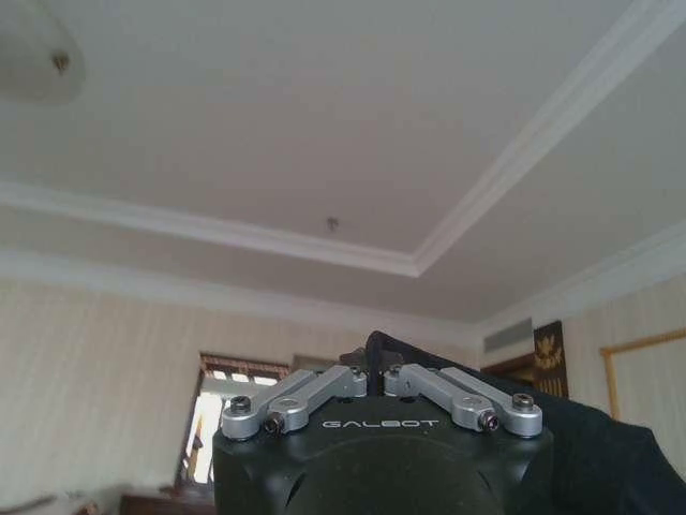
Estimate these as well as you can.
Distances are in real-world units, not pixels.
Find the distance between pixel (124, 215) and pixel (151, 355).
Pixel (124, 215) and pixel (151, 355) are 118.6 cm apart.
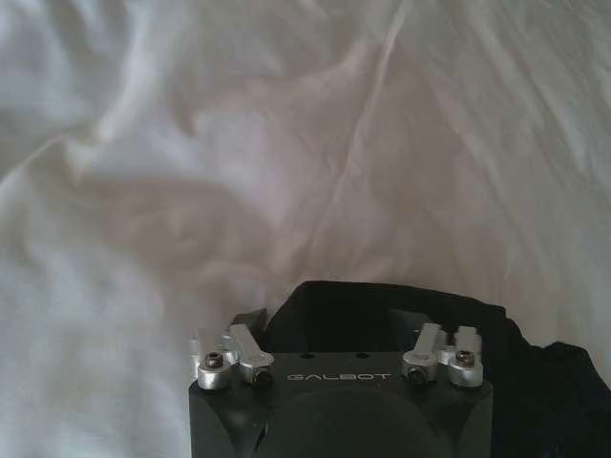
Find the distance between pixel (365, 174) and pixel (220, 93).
Pixel (365, 174) and pixel (220, 93) are 12.6 cm apart.
